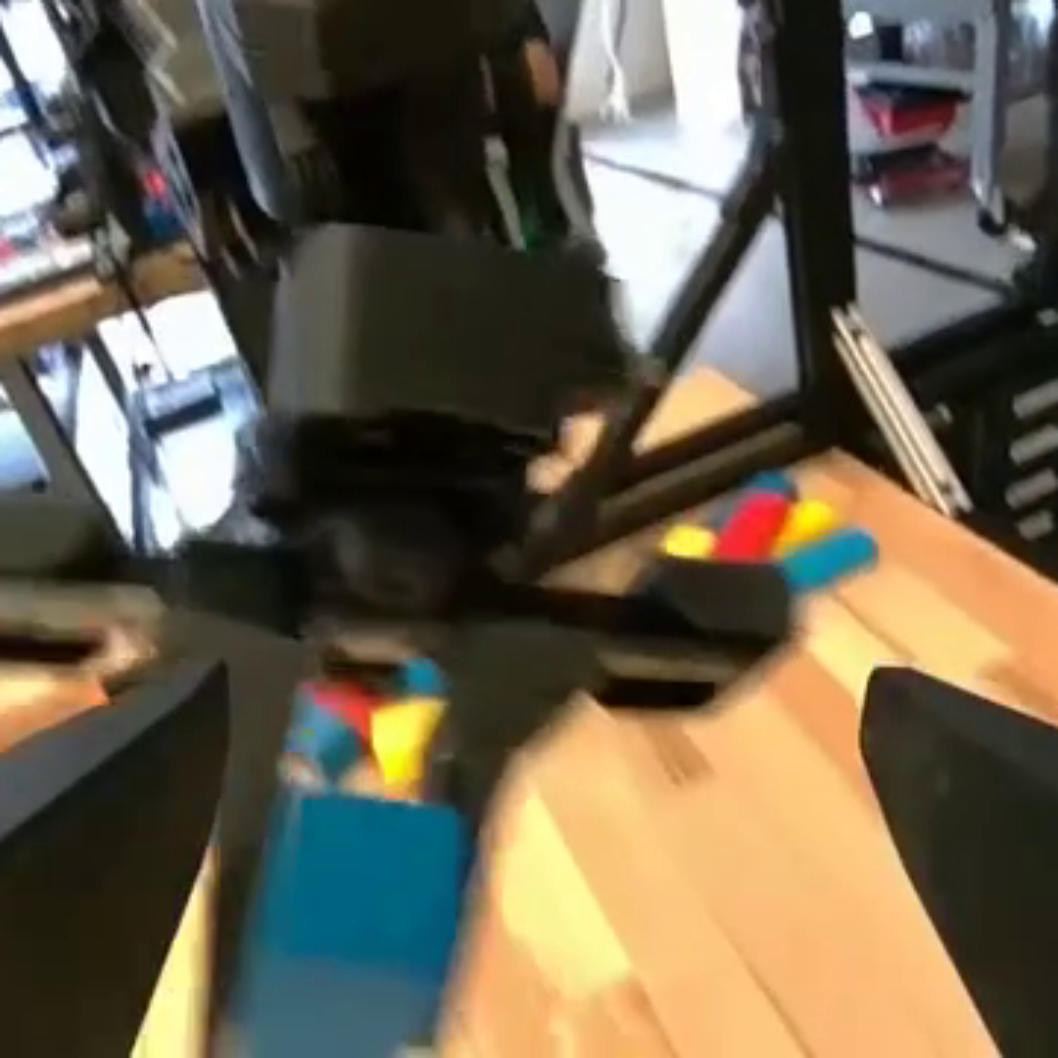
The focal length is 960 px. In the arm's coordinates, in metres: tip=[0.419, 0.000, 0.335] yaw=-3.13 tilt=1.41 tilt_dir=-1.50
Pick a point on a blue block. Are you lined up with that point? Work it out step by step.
Blue block: at (354, 930)
Going straight down, the gripper lands: below the picture
Offset right in the picture ≈ -0.043 m
Offset up in the picture ≈ 0.010 m
Picture right, in the arm's axes = (cos(yaw), sin(yaw)) = (cos(-3.13), sin(-3.13)) = (-1.000, -0.012)
Picture up, in the arm's axes = (-sin(yaw), cos(yaw)) = (0.012, -1.000)
Move = offset right * picture right + offset up * picture up = -0.043 * (-1.000, -0.012) + 0.010 * (0.012, -1.000) = (0.043, -0.009) m
Target = tip + move = (0.419, 0.000) + (0.043, -0.009) = (0.462, -0.009) m
Distance to move = sqrt(0.043^2 + (-0.009)^2) = 0.044 m
Lined up (within 0.02 m)? 0.044 >= 0.02, so no
